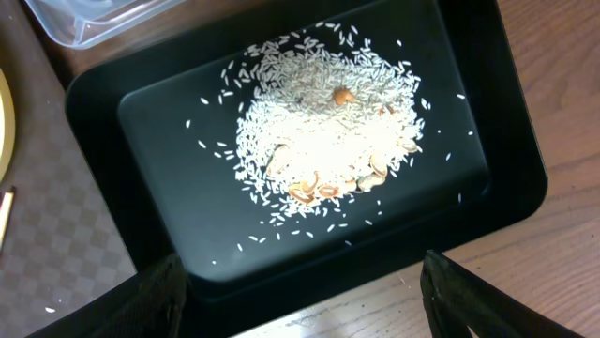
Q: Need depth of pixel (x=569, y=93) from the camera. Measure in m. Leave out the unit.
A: 0.239
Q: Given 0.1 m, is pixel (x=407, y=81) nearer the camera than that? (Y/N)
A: N
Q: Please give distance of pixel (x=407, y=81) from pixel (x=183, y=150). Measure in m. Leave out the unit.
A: 0.173
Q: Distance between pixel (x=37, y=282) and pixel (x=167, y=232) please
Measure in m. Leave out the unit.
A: 0.101
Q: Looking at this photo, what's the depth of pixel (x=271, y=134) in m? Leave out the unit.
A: 0.222
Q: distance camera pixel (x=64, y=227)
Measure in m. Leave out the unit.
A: 0.219
